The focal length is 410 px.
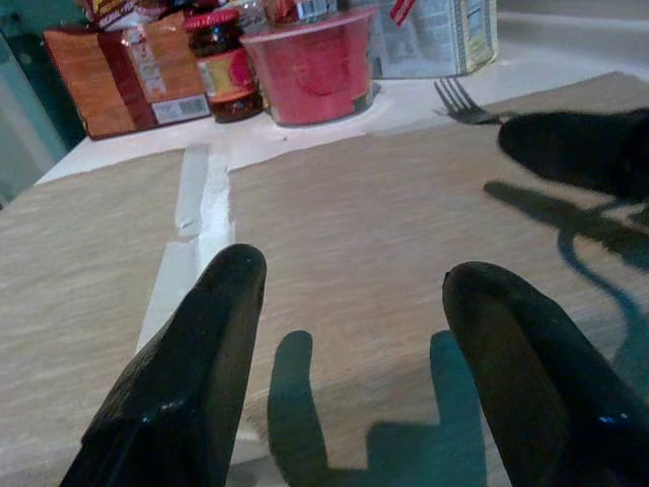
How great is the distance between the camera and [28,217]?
0.325 metres

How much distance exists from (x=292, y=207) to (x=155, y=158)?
20.9 cm

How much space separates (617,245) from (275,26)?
1.165ft

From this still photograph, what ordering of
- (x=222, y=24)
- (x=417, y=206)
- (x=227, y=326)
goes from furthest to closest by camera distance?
1. (x=222, y=24)
2. (x=417, y=206)
3. (x=227, y=326)

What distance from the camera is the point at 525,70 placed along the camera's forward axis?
41.0cm

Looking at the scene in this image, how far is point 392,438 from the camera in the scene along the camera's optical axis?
15.5cm

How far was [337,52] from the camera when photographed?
0.356 meters

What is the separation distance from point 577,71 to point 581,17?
0.071m

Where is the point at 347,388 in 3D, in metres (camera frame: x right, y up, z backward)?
(0.007, -0.052, -0.145)

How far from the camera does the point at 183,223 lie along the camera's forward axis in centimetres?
26.4

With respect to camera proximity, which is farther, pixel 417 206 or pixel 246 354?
pixel 417 206

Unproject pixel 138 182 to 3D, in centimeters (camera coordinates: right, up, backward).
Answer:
(-16.2, 5.1, -34.6)

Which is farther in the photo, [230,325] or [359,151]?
[359,151]

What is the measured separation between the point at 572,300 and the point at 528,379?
0.341 ft

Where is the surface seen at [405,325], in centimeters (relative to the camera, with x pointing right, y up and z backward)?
(3.0, -3.2, -15.7)

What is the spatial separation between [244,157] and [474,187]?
200mm

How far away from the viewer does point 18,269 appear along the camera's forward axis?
25.2 cm

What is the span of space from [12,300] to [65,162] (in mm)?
294

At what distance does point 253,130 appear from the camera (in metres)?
0.422

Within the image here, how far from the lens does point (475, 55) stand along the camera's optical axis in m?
0.434

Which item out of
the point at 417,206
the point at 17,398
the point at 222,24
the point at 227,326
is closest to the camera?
the point at 227,326

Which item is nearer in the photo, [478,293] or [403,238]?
[478,293]

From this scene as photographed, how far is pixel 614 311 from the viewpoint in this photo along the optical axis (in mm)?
152
